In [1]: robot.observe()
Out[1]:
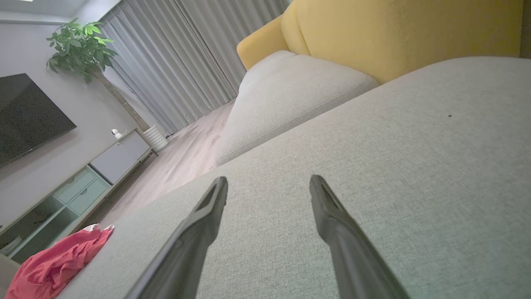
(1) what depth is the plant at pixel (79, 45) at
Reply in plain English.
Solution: Close to 2.40 m.
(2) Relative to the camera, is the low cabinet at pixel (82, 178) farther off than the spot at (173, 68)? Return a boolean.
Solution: False
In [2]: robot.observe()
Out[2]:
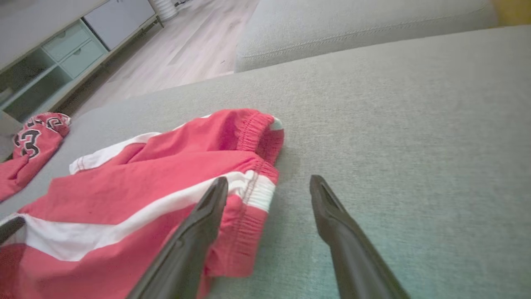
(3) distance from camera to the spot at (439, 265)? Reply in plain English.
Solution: It's about 0.12 m away.
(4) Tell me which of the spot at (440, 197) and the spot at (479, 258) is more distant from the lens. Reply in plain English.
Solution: The spot at (440, 197), by depth.
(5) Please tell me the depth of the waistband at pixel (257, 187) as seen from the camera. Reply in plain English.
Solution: I'd say 0.13 m.
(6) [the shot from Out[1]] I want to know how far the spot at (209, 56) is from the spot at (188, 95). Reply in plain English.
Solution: 0.77 m or so.
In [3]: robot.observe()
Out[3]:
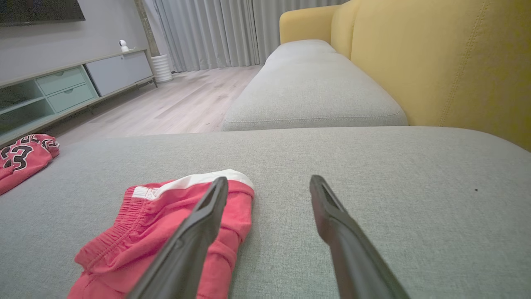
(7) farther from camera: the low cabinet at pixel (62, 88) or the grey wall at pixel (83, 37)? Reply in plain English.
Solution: Probably the grey wall.
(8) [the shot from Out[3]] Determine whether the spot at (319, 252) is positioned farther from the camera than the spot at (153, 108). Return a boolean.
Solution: False
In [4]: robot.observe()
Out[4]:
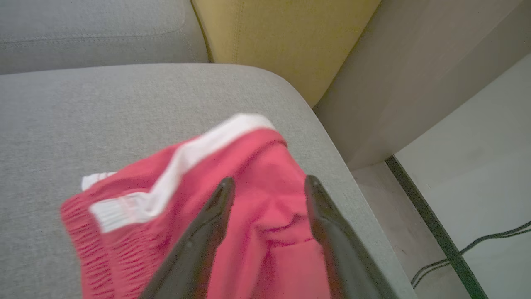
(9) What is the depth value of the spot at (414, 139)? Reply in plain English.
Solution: Looks like 0.65 m.
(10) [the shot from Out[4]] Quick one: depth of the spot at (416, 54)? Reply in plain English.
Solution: I'd estimate 0.36 m.
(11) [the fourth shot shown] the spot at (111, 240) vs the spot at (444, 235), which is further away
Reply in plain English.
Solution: I think the spot at (444, 235).
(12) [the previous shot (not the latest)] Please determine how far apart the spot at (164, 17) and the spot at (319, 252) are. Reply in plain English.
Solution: Best guess: 4.36 m.
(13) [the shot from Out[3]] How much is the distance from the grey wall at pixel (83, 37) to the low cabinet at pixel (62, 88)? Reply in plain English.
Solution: Approximately 0.91 m.
